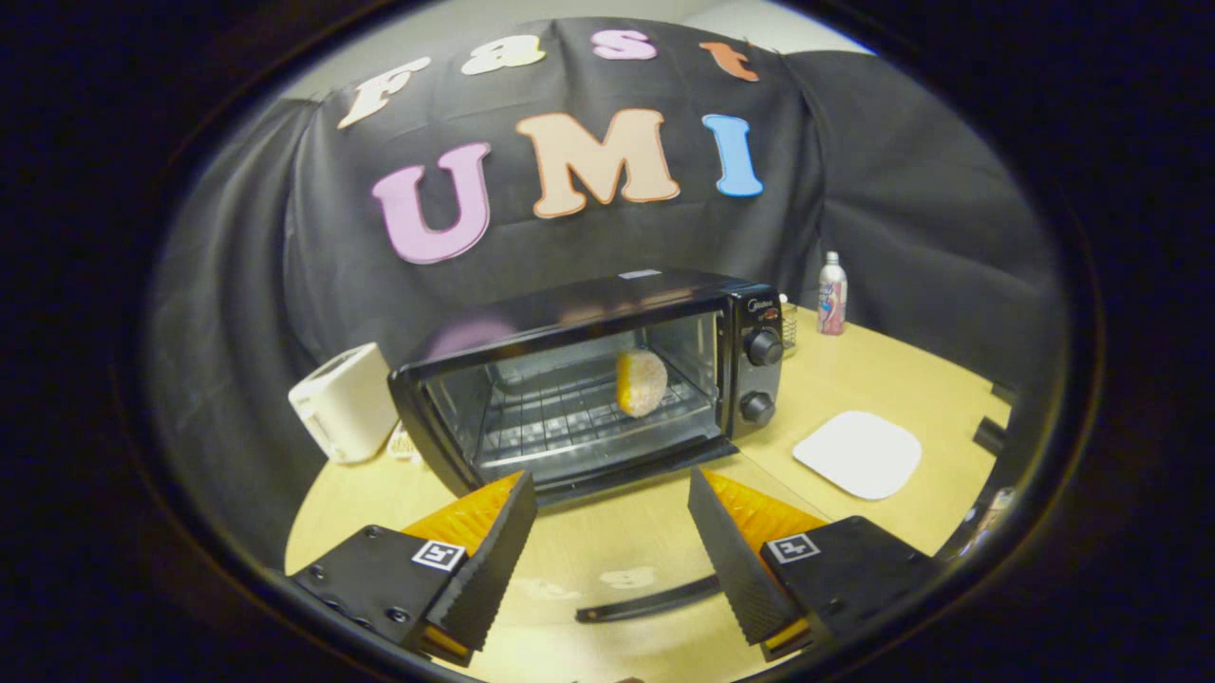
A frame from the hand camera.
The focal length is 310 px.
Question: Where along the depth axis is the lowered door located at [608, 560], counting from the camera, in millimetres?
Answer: 209

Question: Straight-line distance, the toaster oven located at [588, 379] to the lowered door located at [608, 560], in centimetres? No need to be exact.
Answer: 25

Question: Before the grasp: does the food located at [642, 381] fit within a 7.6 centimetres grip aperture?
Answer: yes

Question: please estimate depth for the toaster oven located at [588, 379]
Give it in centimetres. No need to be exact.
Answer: 40

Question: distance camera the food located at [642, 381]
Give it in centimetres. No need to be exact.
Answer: 27

